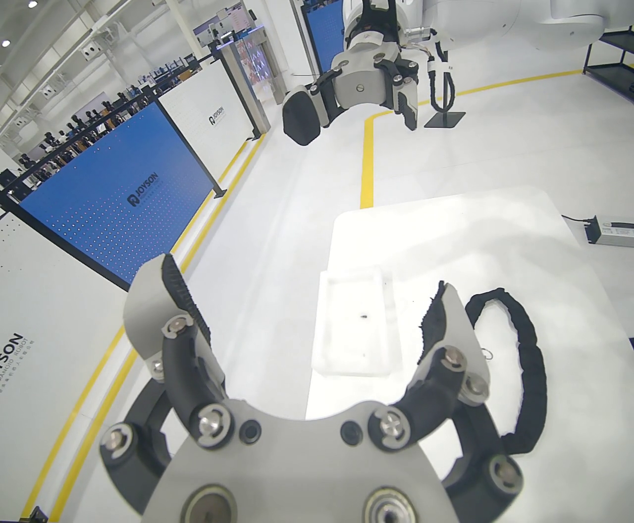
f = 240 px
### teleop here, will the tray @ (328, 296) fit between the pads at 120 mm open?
No.

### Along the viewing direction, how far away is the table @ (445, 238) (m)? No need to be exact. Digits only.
0.63

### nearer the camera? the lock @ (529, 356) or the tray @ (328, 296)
lock

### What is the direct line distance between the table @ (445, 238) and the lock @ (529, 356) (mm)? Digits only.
330

